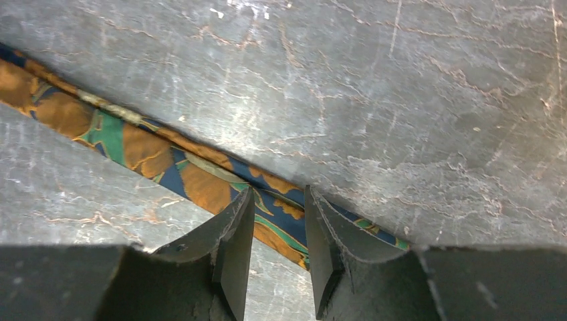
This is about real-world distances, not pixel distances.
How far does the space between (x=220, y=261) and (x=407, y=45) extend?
0.546 ft

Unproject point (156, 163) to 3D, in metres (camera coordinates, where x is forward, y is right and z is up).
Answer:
(0.199, -0.087, -0.001)

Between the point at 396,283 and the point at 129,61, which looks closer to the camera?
the point at 396,283

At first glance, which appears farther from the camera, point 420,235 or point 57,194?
point 57,194

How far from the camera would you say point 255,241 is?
0.666 feet

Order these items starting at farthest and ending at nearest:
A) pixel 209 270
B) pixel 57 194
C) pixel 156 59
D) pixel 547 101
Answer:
pixel 57 194 → pixel 156 59 → pixel 547 101 → pixel 209 270

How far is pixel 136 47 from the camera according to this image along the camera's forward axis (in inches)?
8.00

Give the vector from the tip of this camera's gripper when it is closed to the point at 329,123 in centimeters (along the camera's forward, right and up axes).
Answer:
(3.7, 3.2, 4.1)

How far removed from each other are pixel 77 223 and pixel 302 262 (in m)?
0.181

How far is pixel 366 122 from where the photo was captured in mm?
182

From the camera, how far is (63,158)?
0.224 metres

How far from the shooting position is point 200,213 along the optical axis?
208 mm

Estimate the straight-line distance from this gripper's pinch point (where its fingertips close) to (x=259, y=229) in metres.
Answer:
0.051

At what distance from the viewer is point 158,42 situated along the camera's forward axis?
200 millimetres

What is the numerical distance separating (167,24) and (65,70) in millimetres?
89

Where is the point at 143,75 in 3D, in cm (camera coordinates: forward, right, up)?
(20.5, -9.9, 6.1)

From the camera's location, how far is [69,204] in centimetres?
22.7

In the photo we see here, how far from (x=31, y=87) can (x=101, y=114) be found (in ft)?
0.187

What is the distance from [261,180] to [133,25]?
0.142 meters

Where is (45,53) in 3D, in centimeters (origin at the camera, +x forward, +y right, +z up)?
(21.6, -17.8, 8.1)

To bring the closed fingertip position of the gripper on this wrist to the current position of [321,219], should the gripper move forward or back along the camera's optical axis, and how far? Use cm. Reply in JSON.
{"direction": "back", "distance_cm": 4.9}

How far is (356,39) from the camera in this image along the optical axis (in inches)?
6.99

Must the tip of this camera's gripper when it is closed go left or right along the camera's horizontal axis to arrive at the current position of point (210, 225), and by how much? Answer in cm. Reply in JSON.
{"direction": "left", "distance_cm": 2.2}

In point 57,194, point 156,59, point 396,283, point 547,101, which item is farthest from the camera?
point 57,194

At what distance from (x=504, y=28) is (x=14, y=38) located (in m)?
0.336

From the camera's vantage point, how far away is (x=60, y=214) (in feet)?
0.754

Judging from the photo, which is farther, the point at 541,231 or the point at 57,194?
the point at 57,194
